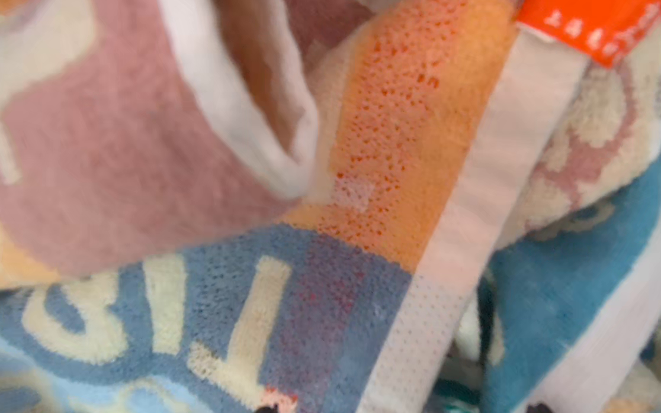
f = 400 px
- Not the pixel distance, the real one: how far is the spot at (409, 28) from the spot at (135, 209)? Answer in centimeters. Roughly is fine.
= 6
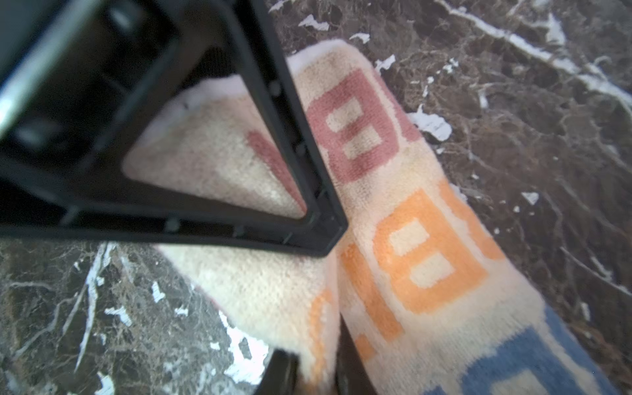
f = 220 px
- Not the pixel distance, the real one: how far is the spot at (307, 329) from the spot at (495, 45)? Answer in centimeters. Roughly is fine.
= 17
